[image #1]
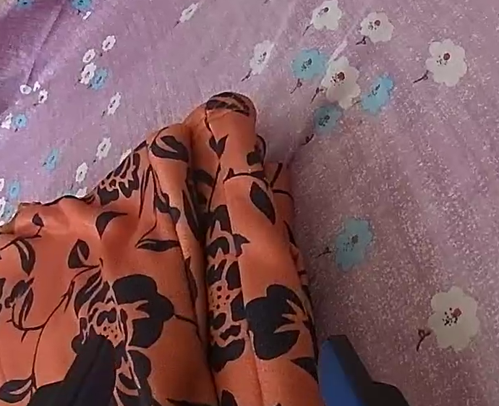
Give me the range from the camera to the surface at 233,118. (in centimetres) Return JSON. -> {"result_cm": 20.5}
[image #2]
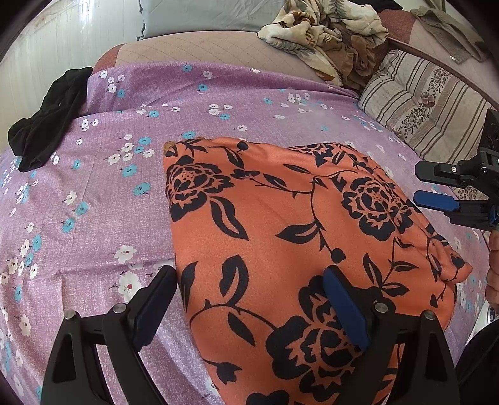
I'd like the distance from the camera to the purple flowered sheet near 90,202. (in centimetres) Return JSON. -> {"result_cm": 18.1}
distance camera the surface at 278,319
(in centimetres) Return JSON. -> {"result_cm": 8.5}
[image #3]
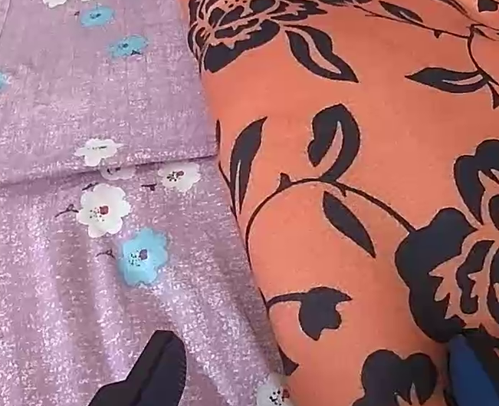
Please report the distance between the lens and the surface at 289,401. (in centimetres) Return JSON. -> {"result_cm": 13.4}
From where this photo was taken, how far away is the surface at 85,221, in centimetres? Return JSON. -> {"result_cm": 18.2}
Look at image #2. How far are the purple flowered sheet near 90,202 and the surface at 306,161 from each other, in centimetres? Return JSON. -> {"result_cm": 26.0}
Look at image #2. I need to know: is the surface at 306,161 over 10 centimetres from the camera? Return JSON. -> {"result": true}
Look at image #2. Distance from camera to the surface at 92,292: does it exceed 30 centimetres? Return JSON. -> {"result": false}
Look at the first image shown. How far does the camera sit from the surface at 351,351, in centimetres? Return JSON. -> {"result_cm": 10.9}
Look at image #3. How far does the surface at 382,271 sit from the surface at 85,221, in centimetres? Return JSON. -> {"result_cm": 12.1}
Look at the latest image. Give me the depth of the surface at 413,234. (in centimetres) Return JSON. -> {"result_cm": 11.7}
